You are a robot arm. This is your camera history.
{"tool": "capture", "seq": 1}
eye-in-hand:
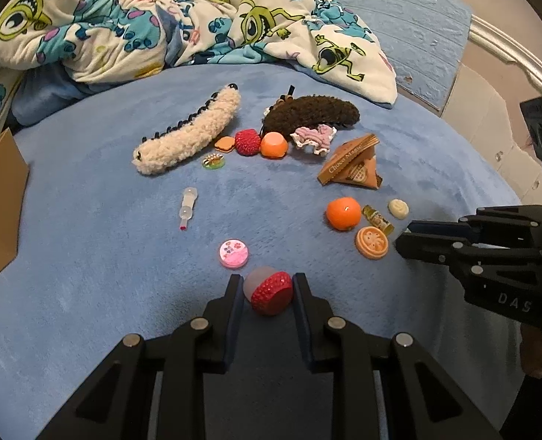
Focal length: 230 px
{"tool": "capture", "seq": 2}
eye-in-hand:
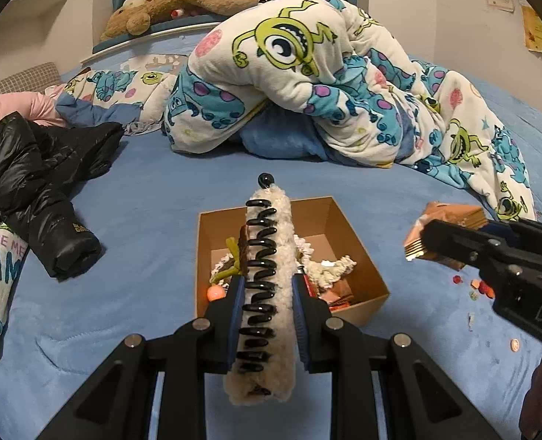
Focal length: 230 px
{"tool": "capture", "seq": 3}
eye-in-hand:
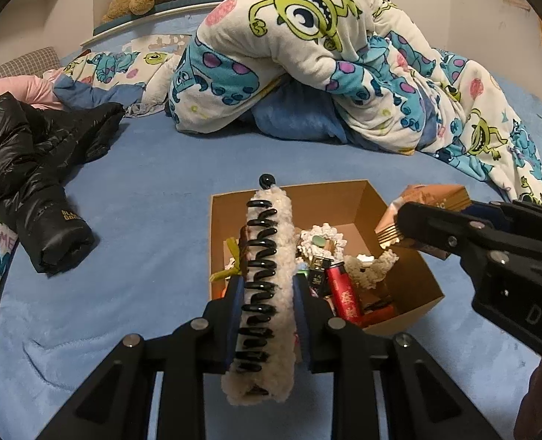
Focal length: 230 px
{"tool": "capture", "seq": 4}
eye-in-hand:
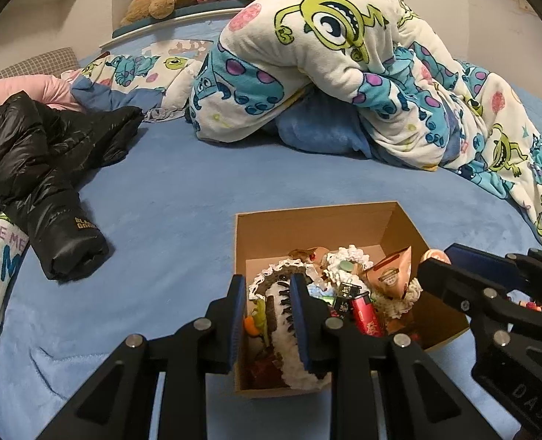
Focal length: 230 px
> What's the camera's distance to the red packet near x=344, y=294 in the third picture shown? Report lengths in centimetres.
It's about 19.3 centimetres away.
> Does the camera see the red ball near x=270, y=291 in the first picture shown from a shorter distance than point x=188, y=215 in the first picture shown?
Yes
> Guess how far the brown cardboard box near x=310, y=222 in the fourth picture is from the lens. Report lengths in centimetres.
Approximately 25.8 centimetres.
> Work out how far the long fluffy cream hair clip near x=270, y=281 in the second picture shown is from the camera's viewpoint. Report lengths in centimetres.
11.5 centimetres from the camera.
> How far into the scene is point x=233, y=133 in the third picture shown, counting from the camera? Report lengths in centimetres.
Depth: 57.1 centimetres.
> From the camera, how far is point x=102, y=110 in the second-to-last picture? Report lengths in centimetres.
I'd say 52.8 centimetres.
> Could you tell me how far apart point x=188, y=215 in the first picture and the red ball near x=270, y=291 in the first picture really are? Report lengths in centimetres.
roughly 8.0 centimetres
